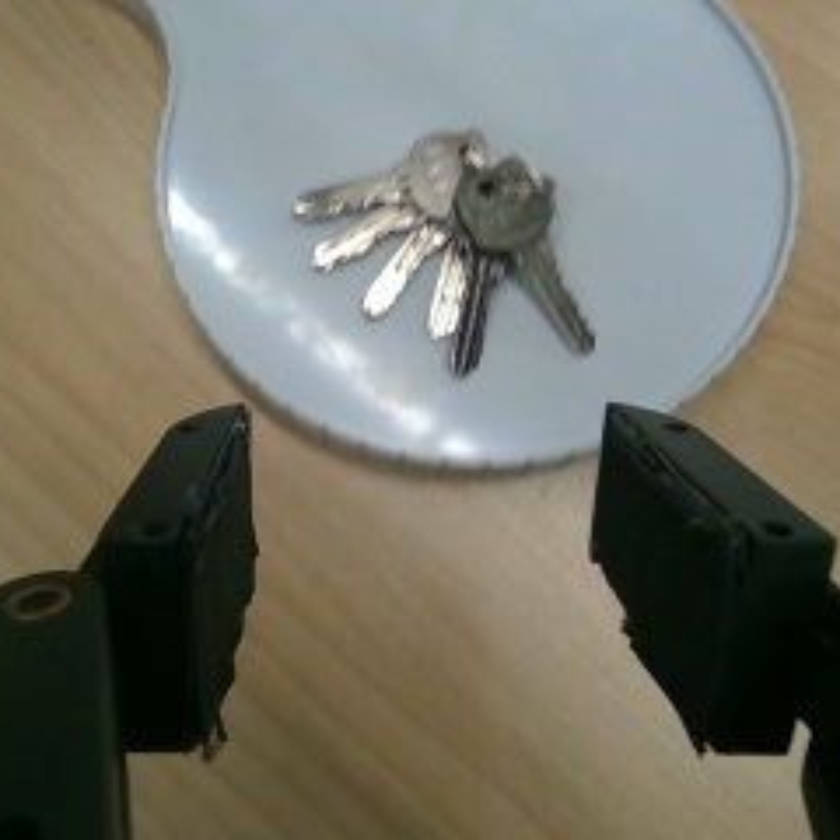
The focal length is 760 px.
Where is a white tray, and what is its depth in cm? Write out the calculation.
Position in the image: (649, 120)
Edge pixels: (162, 234), (792, 234)
Size in pixels = 792 - 162 = 630 px
Physical size: about 16.4 cm
Distance = focal length * physical size / size in pixels = 760 * 16.4 / 630 = 19.8 cm
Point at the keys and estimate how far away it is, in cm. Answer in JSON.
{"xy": [453, 236], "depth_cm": 20.0}
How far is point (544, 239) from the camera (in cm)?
19.8
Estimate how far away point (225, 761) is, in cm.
18.1
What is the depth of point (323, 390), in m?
0.190
